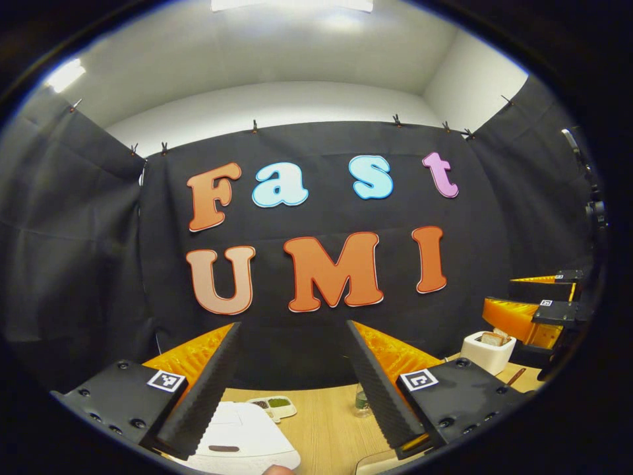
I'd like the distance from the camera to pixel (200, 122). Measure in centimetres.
about 108.8 cm
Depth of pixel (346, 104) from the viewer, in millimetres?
about 1186 mm
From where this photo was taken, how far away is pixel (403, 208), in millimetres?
about 871 mm
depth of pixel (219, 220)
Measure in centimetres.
about 86.3 cm
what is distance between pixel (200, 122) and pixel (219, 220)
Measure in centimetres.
about 92.6 cm
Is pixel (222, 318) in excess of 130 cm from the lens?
no
